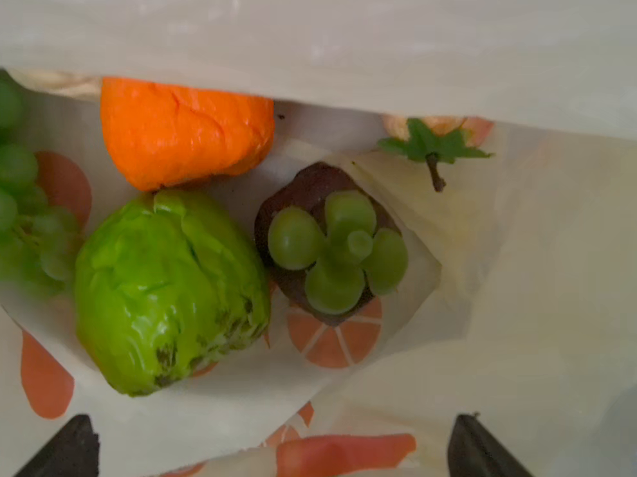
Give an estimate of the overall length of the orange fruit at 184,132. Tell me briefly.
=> Approximately 6.0 cm.
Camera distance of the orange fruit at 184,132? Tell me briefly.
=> The camera is 14.9 cm from the orange fruit at 184,132.
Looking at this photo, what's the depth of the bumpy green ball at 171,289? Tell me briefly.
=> Depth: 13.9 cm.
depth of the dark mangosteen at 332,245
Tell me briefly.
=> Somewhere near 15.3 cm.
